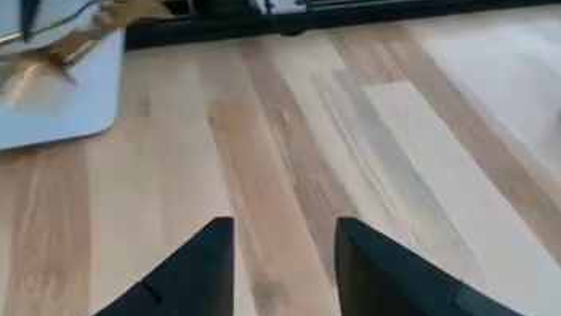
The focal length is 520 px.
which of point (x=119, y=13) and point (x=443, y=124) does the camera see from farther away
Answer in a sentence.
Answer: Out of point (x=119, y=13) and point (x=443, y=124), the one further from the camera is point (x=443, y=124).
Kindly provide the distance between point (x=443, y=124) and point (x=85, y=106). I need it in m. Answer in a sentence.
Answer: The actual distance between point (x=443, y=124) and point (x=85, y=106) is close to 0.265 m.
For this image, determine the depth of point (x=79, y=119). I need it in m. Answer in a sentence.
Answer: Point (x=79, y=119) is at a depth of 0.362 m.
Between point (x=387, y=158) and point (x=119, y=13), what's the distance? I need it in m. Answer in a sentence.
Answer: The direct distance between point (x=387, y=158) and point (x=119, y=13) works out to 0.205 m.
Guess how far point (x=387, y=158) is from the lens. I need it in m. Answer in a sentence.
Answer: The distance from the camera to point (x=387, y=158) is 0.374 m.
